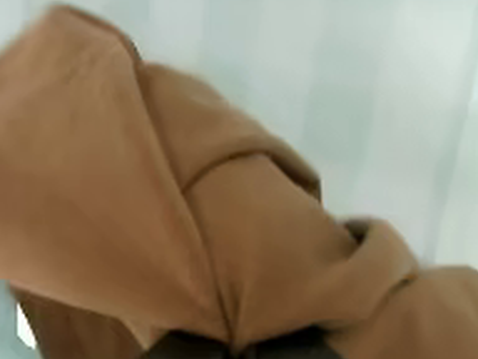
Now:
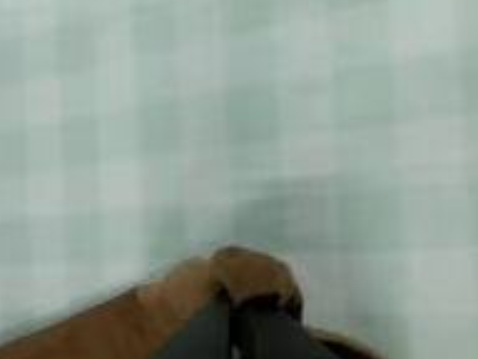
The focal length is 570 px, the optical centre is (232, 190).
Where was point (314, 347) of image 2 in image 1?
on the gripper
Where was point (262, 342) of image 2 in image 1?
on the gripper
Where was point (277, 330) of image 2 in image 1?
on the gripper
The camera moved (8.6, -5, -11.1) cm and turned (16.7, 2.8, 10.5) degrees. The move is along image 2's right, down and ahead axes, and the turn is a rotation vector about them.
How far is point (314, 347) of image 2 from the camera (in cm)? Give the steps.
Same point in image 1: it moves with the camera, so can't triangulate
Estimated depth ≈ 14.1 cm
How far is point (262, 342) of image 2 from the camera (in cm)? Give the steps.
Same point in image 1: it moves with the camera, so can't triangulate
Estimated depth ≈ 14.6 cm
